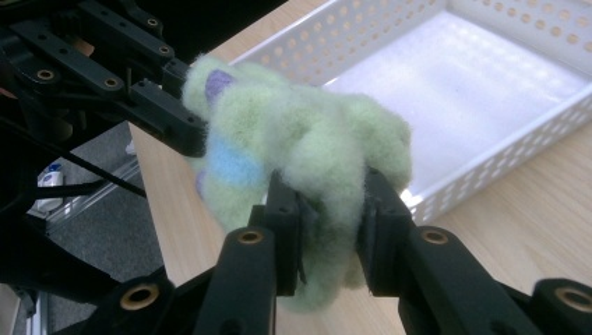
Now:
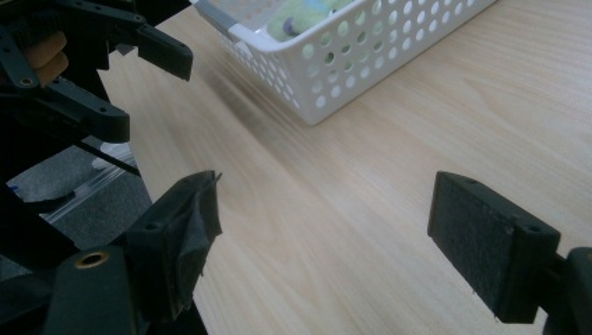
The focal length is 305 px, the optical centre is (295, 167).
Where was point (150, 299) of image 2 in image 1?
on the gripper
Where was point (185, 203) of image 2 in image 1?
on the gripper
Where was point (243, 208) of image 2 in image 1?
out of view
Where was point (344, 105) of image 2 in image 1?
hidden
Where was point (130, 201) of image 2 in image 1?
hidden
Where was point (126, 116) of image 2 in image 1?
moved
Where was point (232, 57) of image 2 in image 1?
hidden
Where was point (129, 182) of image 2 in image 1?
hidden
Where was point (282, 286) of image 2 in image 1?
out of view
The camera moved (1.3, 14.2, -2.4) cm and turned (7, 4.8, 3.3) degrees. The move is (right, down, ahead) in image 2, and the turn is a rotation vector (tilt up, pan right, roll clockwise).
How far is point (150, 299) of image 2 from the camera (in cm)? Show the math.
Match in image 1: it moves with the camera, so can't triangulate
Depth ≈ 6.3 cm
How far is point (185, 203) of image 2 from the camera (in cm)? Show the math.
Match in image 1: it moves with the camera, so can't triangulate
Depth ≈ 7.3 cm
